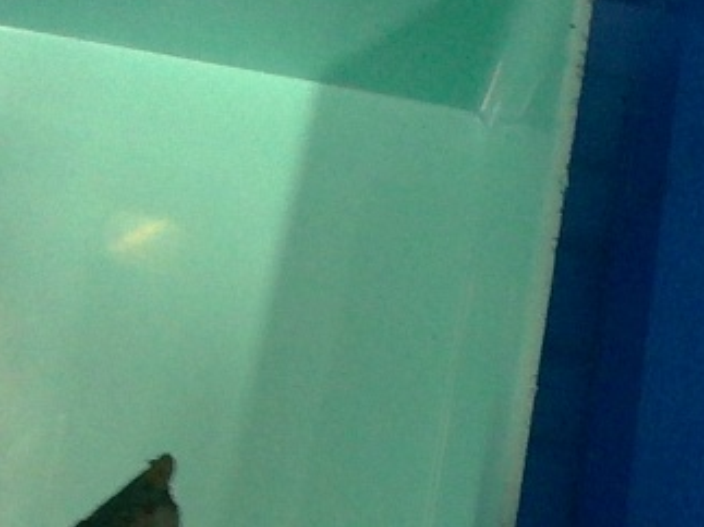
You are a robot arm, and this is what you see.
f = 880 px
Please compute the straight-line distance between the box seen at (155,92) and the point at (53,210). It's about 0.043 m.
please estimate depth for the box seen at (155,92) Somewhere near 0.255 m.
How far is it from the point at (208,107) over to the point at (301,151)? ~0.029 m
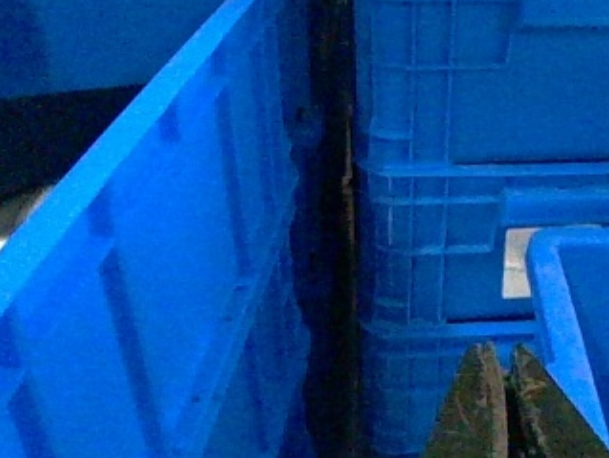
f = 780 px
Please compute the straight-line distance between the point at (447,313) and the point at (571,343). It's about 0.277 m.
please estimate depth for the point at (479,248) Somewhere near 0.610 m.
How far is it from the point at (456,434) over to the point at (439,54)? ~0.477 m
